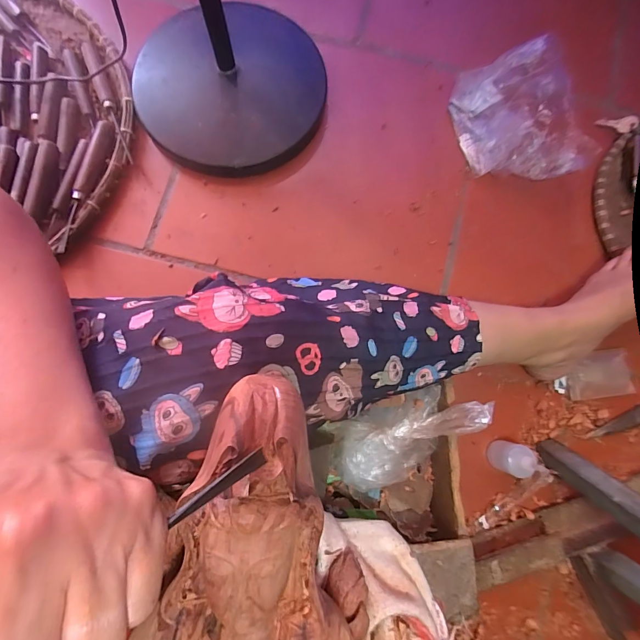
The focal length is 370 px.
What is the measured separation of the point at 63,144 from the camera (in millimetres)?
496

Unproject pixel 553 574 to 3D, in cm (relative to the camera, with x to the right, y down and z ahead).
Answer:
(27.5, 30.1, 43.7)

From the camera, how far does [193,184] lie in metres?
0.518

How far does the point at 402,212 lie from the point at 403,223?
16 millimetres

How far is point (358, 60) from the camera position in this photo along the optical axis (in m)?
0.556

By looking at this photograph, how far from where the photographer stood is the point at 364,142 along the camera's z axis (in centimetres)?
53.6

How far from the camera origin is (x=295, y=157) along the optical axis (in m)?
0.521

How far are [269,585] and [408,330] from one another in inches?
7.73

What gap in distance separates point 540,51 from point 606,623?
2.210ft

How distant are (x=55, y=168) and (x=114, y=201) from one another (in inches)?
3.41

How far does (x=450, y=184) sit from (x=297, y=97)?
24.7 centimetres

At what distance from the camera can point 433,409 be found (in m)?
0.364

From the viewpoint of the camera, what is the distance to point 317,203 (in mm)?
521

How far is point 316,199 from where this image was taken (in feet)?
1.712

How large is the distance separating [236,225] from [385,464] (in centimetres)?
35.9

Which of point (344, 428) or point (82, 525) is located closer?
point (82, 525)

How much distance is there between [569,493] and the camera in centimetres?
44.7

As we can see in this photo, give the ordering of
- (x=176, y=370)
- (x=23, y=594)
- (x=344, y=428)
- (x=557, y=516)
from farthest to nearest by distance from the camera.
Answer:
(x=557, y=516), (x=344, y=428), (x=176, y=370), (x=23, y=594)

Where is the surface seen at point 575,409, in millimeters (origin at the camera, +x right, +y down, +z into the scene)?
(323, 113, 468)

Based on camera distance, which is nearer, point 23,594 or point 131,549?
point 23,594

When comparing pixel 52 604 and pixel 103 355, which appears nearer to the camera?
pixel 52 604

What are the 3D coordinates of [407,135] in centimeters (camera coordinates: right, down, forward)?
(12.8, -27.0, 54.2)

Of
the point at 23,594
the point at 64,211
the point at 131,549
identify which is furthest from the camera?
the point at 64,211
